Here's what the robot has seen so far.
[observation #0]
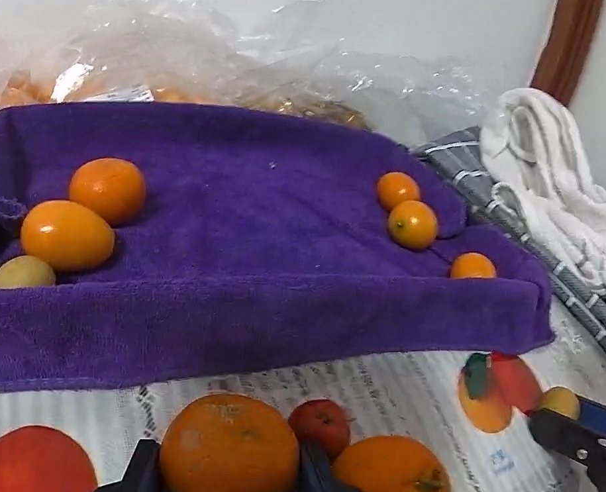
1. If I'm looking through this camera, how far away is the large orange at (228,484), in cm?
Approx. 8.2 cm.
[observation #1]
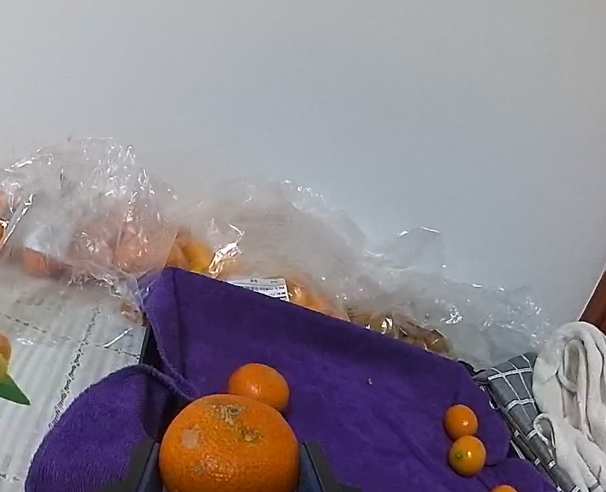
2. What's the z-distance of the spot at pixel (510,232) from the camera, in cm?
Approx. 55.1 cm.
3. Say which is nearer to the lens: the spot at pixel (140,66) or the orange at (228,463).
The orange at (228,463).
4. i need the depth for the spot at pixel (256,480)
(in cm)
Approx. 8.7 cm.
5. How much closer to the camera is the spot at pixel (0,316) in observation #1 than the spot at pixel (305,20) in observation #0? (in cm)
12.8 cm.
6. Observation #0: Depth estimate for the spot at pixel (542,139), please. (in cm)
Approx. 37.5 cm.
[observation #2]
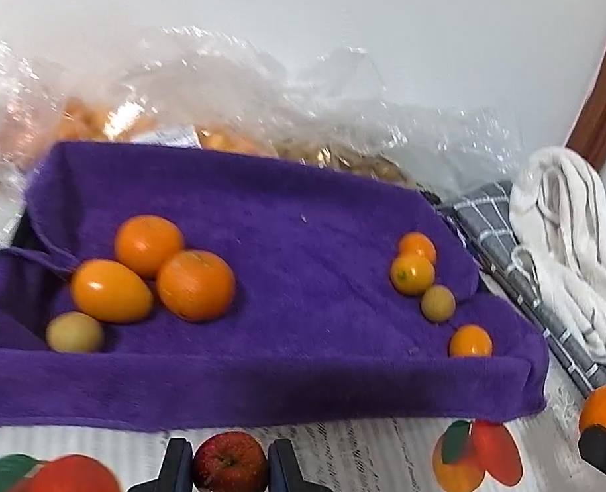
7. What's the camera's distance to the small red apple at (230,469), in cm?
Approx. 10.0 cm.
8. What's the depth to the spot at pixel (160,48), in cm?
Approx. 33.1 cm.
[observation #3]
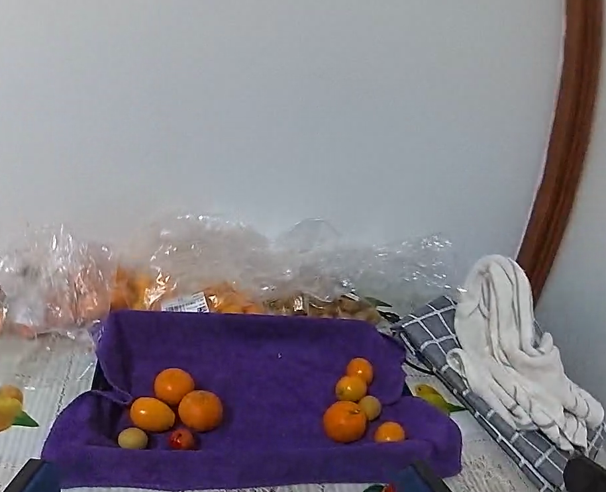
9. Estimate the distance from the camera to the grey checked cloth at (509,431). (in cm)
Approx. 39.5 cm.
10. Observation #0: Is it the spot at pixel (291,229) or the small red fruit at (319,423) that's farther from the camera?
The spot at pixel (291,229).
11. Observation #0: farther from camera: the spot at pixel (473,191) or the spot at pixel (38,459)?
The spot at pixel (473,191).
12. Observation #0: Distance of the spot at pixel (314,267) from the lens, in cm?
Approx. 21.8 cm.
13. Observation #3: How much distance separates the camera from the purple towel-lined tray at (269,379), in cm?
Approx. 43.0 cm.
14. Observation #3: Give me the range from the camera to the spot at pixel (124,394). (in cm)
Approx. 33.8 cm.
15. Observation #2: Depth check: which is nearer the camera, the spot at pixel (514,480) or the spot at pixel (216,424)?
The spot at pixel (216,424).
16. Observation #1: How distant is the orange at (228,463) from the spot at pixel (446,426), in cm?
Approx. 31.3 cm.
